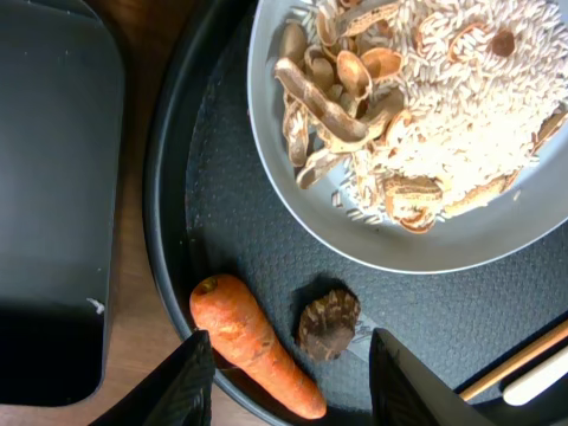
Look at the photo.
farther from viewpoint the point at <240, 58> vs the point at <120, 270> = The point at <120, 270>
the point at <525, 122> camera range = 17.2 centimeters
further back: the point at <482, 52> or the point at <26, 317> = The point at <26, 317>
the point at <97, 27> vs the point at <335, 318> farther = The point at <335, 318>
